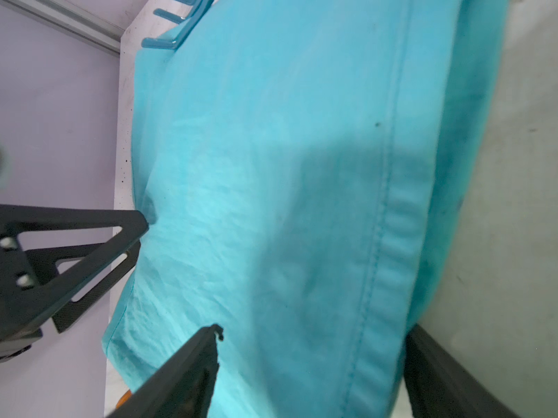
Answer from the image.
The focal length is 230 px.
**To line the hand up with the blue pants @ (284, 163), how far left or right, and how far up or down? Use millimeters. A rough figure will do. Reply in plain English.**
Relative to where the gripper currently aims, the blue pants @ (284, 163) lies 11 millimeters left and 57 millimeters up.

**How far past the fingertips, in the pointing direction, is the blue pants @ (284, 163)? Use millimeters. A rough figure will do. Reply in plain English.**
The gripper's remaining advance to be level with the blue pants @ (284, 163) is 40 millimeters.

